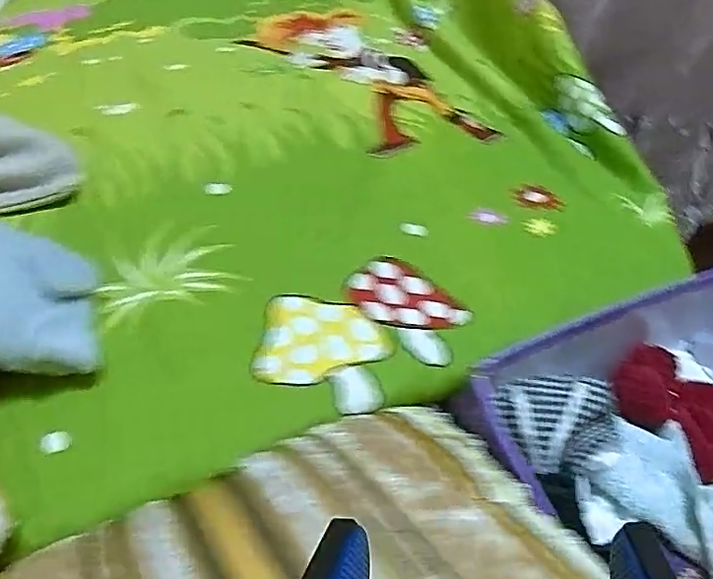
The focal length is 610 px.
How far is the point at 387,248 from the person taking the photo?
34.1 cm

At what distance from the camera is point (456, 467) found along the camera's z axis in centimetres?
20.6

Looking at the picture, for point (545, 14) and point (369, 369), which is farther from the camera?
point (545, 14)

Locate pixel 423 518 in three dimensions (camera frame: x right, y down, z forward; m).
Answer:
(0.019, 0.068, 0.171)

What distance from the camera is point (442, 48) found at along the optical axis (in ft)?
1.751

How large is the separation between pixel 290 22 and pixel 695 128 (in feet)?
2.681

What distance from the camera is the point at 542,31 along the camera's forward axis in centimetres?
47.3

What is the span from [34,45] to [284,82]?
25.0 cm

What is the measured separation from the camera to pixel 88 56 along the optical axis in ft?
1.493

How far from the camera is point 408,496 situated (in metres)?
0.180

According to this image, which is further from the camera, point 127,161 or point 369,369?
point 127,161

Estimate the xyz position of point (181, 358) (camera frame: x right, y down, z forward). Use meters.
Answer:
(-0.081, 0.029, 0.269)

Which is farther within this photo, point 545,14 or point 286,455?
point 545,14

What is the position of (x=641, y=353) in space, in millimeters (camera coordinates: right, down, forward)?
(204, 43, 402)

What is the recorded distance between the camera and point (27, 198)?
0.316 metres

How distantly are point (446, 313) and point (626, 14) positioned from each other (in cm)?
71.7

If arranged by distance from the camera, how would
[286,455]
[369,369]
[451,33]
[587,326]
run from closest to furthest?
[286,455]
[369,369]
[587,326]
[451,33]

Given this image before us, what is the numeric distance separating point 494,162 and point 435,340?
184mm

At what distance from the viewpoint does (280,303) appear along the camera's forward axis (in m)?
0.300

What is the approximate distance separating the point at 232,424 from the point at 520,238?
215 mm

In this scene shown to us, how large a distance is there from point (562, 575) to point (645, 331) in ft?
0.891

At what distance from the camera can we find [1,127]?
318 millimetres

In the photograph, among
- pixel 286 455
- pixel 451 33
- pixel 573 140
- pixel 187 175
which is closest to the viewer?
pixel 286 455
